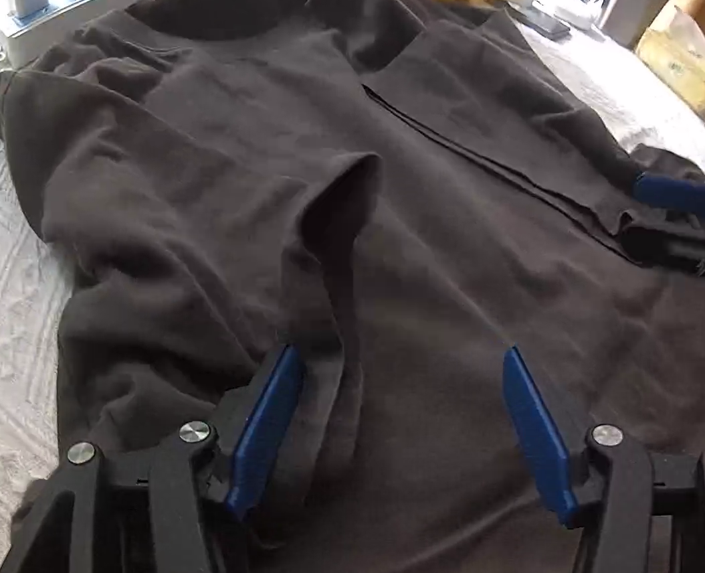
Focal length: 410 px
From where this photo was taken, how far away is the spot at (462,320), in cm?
About 14.7 cm from the camera.
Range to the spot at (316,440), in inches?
4.4 in, roughly.
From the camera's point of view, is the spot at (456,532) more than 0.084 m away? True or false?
true
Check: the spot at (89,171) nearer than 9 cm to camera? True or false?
false
